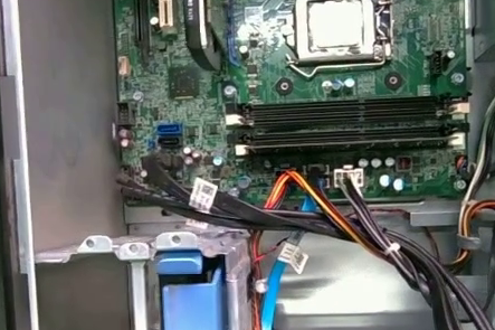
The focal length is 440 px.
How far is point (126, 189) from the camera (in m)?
0.28
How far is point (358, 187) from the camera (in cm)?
27.5
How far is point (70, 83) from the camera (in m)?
0.25
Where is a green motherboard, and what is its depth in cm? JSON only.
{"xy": [311, 63], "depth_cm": 30.5}
